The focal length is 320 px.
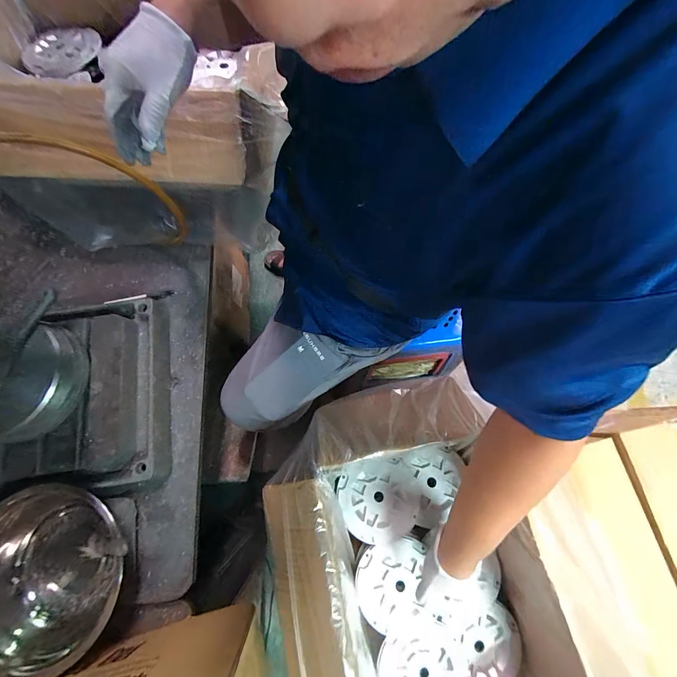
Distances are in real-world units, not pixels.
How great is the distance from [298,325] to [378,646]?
51.4 cm

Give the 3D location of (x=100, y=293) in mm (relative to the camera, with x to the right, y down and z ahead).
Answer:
(-446, -84, 605)

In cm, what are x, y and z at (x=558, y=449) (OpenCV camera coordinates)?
(21.9, 11.1, 32.2)

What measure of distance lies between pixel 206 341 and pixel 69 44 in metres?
0.570

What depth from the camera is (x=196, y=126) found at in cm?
48.8

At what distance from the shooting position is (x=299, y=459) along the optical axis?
48.6cm

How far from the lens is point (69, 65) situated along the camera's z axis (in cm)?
55.5

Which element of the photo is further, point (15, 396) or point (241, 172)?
point (241, 172)

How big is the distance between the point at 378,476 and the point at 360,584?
16.3 cm

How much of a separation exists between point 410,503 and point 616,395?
15.14 inches

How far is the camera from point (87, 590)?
1.604 ft

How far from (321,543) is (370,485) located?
160 mm

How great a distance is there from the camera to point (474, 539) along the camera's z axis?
1.199ft

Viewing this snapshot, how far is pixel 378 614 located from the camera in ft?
1.646

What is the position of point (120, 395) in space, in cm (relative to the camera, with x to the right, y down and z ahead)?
(-33.8, 8.8, 50.0)

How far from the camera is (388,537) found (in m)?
0.526

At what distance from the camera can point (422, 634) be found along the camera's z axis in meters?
0.498

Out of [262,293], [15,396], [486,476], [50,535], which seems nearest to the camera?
[486,476]

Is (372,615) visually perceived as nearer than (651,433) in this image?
Yes

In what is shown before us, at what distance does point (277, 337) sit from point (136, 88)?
349mm

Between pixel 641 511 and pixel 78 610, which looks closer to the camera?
pixel 78 610

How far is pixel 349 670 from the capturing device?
1.209 feet

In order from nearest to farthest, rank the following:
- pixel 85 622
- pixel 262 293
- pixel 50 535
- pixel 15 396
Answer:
pixel 15 396 → pixel 85 622 → pixel 50 535 → pixel 262 293
